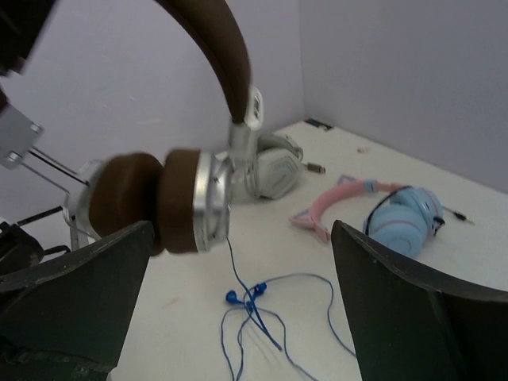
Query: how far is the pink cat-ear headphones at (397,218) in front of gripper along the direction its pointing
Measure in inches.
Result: 6.8 in in the pointing direction.
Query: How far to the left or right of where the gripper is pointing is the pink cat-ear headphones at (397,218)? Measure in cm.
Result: Estimate: 21.0 cm to the right.
